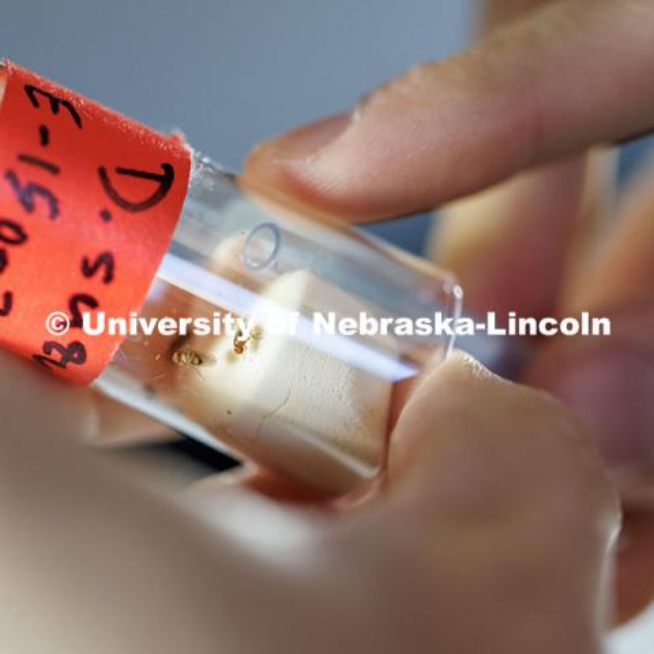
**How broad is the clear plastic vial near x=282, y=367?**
About 2.9 centimeters

